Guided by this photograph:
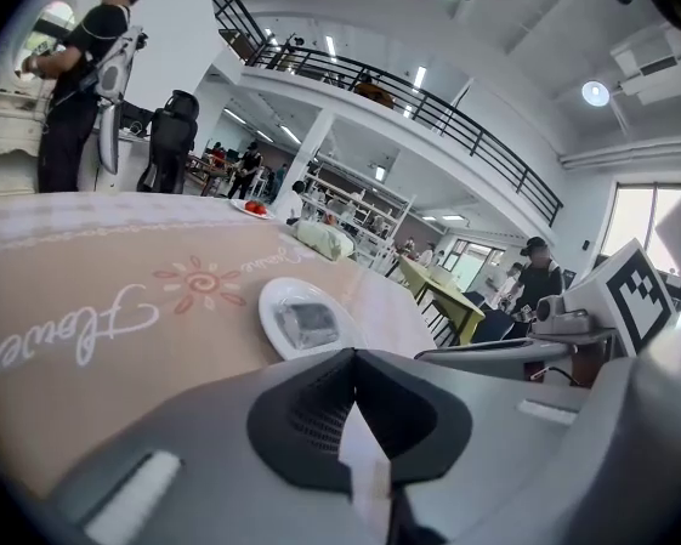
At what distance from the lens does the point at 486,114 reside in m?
2.191

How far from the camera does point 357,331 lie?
0.231 meters

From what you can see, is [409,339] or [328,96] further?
[328,96]

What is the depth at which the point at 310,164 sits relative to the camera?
2.876 metres

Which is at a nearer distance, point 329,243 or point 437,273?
point 329,243

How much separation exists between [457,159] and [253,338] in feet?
11.668

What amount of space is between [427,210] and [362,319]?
5.003 metres

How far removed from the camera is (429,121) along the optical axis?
249.2cm

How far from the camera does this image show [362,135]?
292.7cm

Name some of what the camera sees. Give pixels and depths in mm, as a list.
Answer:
- plate [271, 307]: 204 mm

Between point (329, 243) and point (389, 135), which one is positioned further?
point (389, 135)

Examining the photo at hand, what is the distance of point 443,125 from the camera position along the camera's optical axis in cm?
247.3

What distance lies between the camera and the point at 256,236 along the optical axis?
0.393m

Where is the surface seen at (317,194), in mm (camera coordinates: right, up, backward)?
(-459, 1495, -3352)

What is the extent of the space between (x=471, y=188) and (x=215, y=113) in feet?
17.894

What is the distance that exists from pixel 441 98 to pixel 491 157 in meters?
1.495

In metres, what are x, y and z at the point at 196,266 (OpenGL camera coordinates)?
(-0.186, 0.006, -0.206)

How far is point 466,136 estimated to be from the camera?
239.7 cm
